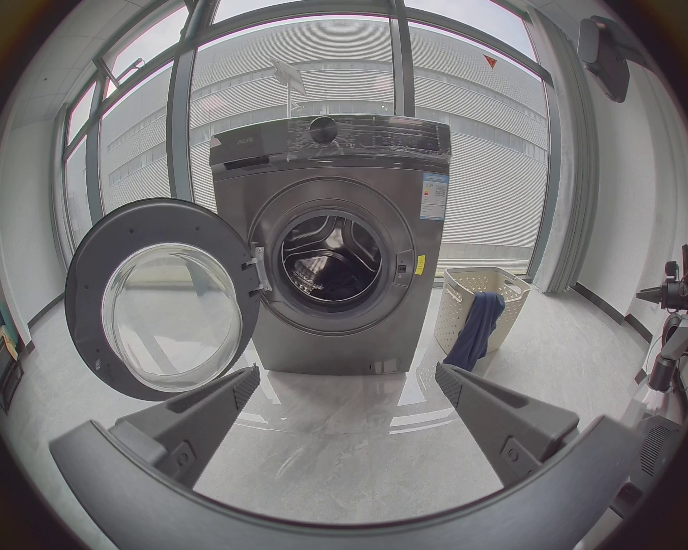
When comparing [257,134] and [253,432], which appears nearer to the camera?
[257,134]

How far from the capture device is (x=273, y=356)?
63.2 centimetres

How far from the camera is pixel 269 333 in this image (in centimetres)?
58.1

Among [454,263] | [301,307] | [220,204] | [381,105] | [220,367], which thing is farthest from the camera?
[454,263]

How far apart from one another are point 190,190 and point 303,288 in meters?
1.207

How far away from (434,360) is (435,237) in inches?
22.60

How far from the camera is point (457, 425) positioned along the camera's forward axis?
0.450 meters

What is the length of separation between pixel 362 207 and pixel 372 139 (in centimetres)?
15.5

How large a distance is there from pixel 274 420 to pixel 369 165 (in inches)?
31.23

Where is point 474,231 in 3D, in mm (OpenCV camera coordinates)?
(993, -330, 1217)

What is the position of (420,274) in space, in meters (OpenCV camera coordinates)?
(0.206, 0.001, 0.479)

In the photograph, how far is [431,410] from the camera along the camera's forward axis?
520 millimetres

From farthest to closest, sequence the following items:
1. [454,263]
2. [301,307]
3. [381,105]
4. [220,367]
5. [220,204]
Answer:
[454,263] > [381,105] > [301,307] > [220,204] > [220,367]

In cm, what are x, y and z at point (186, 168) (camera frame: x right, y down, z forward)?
(-108.3, -73.5, 93.7)

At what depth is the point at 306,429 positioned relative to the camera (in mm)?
485

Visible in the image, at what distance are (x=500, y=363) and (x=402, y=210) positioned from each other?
83.8 cm

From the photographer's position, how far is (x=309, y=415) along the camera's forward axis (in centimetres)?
53.0

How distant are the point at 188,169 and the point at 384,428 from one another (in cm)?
179.3

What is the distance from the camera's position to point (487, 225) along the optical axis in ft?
3.927

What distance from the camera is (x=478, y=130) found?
2.964ft

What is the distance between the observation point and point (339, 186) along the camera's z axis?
39.5 cm

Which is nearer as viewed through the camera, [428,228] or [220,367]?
[220,367]

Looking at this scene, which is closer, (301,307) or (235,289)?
(235,289)
